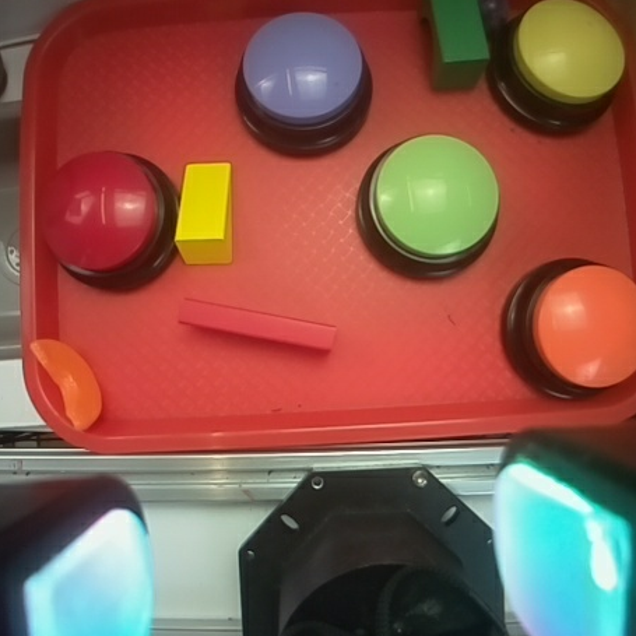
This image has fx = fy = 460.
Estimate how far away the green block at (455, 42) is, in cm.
28.6
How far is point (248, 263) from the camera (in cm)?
29.0
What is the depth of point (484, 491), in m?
0.281
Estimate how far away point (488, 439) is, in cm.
28.2
